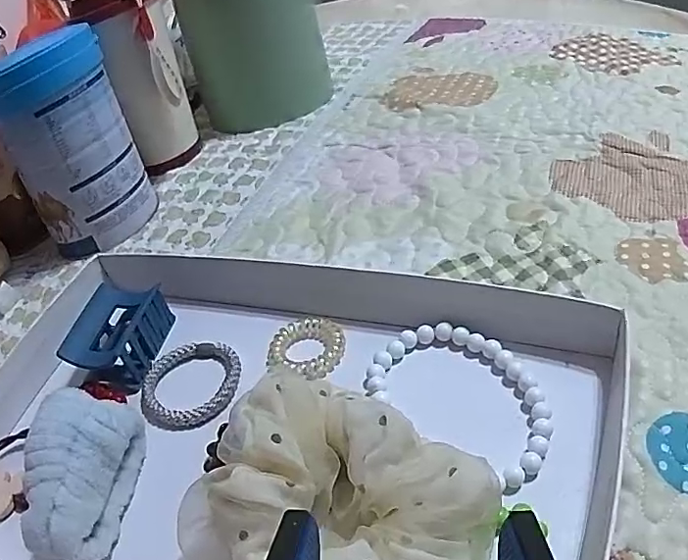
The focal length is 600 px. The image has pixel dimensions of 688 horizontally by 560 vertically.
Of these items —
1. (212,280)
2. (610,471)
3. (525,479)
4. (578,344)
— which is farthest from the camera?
(212,280)

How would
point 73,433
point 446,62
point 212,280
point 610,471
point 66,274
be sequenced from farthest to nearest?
point 446,62 > point 66,274 > point 212,280 > point 73,433 > point 610,471

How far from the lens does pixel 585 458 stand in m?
0.24

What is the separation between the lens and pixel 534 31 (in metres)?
0.68

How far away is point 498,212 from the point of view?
1.293 ft

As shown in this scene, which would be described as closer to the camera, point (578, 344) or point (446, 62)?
point (578, 344)

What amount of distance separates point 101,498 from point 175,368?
0.325ft

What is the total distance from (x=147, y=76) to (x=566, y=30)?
49.5cm

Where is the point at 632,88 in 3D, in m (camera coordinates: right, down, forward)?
(0.271, -0.194, 0.517)

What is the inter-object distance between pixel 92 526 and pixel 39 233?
14.53 inches

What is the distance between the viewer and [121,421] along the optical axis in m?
0.27

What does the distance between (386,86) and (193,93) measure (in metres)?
0.23

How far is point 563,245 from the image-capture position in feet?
1.15

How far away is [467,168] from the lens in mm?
445

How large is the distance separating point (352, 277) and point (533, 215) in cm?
14.0

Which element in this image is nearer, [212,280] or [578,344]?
[578,344]

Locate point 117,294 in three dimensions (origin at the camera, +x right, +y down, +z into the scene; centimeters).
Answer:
(-14.5, 0.6, 36.7)

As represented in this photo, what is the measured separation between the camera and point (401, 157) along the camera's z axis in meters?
0.47

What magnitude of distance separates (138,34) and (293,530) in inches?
18.38

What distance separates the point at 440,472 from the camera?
214 millimetres

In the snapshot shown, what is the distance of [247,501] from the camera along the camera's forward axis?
21.7 cm

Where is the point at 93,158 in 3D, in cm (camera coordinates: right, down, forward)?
(-19.3, -9.9, 43.5)

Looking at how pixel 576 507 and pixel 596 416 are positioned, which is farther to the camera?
pixel 596 416
